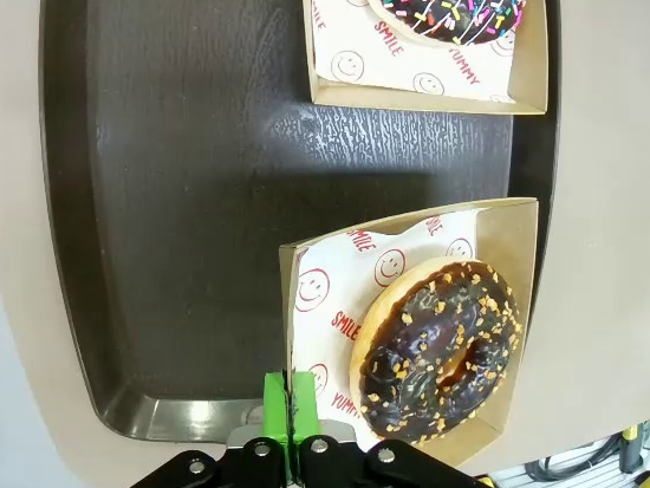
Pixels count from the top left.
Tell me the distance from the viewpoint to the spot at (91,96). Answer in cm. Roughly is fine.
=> 20 cm.
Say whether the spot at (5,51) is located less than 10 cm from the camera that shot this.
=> Nope
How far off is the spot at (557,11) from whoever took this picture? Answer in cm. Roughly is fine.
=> Approximately 20 cm.
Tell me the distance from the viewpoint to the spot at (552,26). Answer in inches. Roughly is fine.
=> Its depth is about 8 in.
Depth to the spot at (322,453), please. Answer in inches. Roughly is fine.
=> Around 4 in.
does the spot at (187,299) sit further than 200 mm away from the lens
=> Yep
